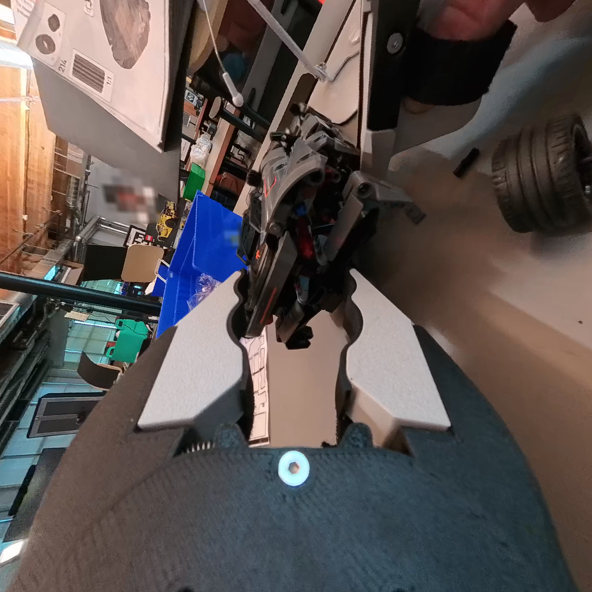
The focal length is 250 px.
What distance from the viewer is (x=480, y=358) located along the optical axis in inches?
4.93

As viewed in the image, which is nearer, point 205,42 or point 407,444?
point 407,444

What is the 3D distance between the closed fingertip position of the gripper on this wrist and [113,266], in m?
2.08

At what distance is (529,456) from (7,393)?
7595 millimetres

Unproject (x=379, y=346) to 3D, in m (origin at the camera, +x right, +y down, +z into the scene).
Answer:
(0.028, 0.017, 0.082)

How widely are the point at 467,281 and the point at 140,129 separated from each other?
355mm

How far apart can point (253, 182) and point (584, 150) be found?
0.15m

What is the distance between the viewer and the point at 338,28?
37.5cm

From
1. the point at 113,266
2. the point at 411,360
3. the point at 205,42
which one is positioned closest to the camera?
the point at 411,360

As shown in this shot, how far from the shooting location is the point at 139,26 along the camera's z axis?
23.4 centimetres

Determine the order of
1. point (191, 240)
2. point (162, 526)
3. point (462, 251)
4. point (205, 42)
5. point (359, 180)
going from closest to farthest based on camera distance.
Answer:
point (162, 526), point (359, 180), point (462, 251), point (205, 42), point (191, 240)

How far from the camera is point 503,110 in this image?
146 millimetres

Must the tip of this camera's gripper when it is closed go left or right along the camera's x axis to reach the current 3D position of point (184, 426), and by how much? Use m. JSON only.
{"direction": "left", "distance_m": 0.027}

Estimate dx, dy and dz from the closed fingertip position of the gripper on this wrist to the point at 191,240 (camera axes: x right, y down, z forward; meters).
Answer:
(-0.234, -0.108, 0.403)

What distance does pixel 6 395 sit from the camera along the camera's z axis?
478.6 centimetres

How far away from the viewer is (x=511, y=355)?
116 millimetres

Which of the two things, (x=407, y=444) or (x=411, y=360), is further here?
(x=411, y=360)

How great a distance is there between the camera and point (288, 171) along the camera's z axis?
0.11 m

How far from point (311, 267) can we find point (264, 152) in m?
0.53

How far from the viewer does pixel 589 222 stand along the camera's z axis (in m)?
0.10

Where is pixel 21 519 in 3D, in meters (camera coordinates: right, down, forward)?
(-4.837, 3.926, 4.371)

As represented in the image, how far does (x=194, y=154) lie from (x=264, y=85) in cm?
110.1

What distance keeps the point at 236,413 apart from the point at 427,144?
218 mm

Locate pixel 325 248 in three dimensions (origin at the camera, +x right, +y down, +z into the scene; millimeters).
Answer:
(16, -25, 130)

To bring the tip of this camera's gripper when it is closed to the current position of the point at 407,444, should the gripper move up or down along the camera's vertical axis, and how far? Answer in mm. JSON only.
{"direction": "down", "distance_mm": 49}

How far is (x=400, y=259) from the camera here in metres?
0.18
